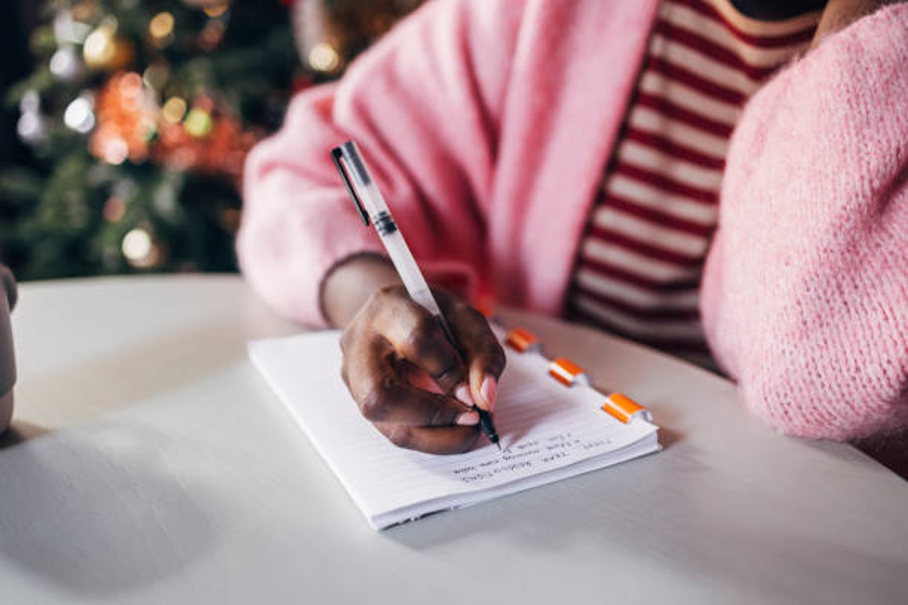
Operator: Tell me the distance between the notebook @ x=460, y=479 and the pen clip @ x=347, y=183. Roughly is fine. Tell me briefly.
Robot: 143mm or so.
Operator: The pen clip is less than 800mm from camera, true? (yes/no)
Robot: yes
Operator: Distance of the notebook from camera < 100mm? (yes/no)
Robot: no
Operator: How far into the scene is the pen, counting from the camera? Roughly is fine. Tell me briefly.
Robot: Looks like 401mm.
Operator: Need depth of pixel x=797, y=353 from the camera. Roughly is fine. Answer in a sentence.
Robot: It's roughly 384mm from the lens.
